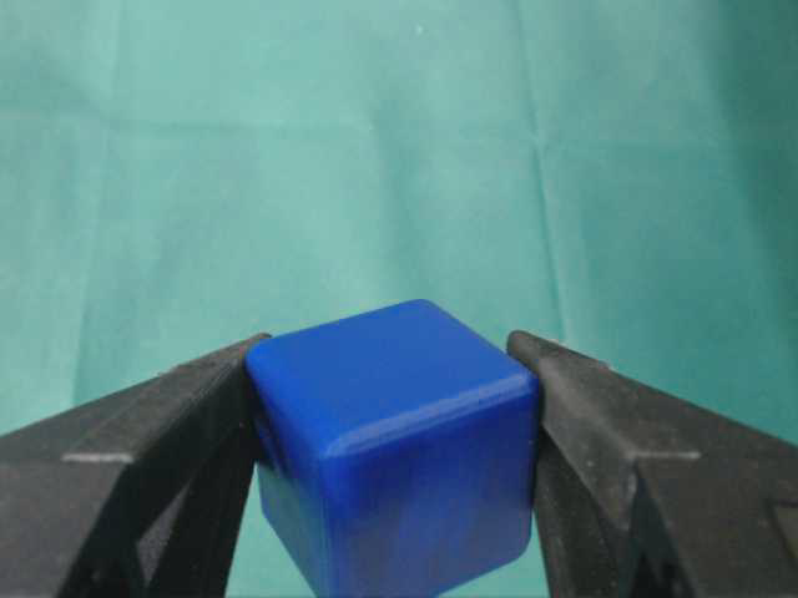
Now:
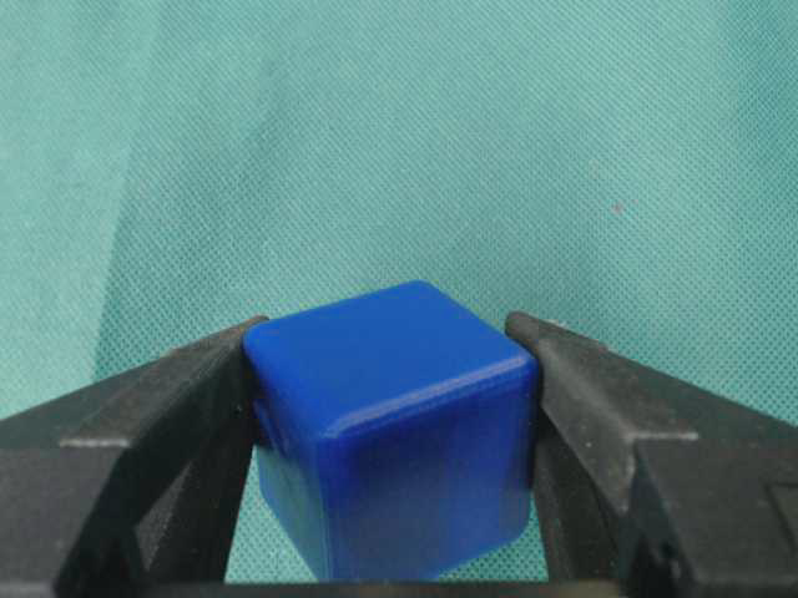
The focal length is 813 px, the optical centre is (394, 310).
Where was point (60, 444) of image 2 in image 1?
on the gripper
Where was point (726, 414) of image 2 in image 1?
on the gripper
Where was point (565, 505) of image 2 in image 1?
on the gripper
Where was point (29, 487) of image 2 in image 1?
on the gripper
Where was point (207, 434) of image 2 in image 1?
on the gripper
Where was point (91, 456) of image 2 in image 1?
on the gripper
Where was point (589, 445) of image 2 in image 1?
on the gripper
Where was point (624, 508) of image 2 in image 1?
on the gripper
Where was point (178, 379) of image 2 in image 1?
on the gripper
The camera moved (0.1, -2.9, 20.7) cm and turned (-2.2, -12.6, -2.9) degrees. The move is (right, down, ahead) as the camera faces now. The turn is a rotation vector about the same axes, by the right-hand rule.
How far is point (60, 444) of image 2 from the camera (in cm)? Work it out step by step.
Match in image 1: it moves with the camera, so can't triangulate
Estimated depth ≈ 8.9 cm
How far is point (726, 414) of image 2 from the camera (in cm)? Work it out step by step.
Match in image 1: it moves with the camera, so can't triangulate
Estimated depth ≈ 10.1 cm
